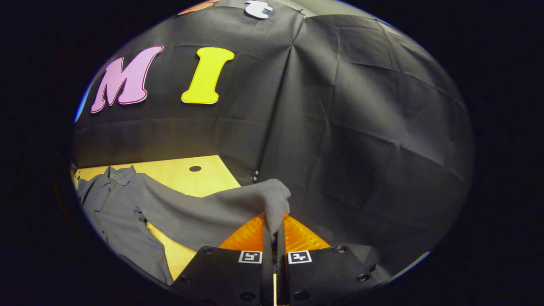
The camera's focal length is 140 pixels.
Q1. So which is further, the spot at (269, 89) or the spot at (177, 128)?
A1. spot at (269, 89)

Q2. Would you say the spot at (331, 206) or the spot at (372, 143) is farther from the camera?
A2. spot at (331, 206)

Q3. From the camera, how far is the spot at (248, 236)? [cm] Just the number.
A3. 8.6

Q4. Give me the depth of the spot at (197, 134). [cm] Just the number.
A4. 59.7

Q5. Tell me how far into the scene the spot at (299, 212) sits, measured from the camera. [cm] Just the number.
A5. 68.2

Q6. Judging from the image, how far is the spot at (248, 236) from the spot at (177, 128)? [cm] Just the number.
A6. 63.3

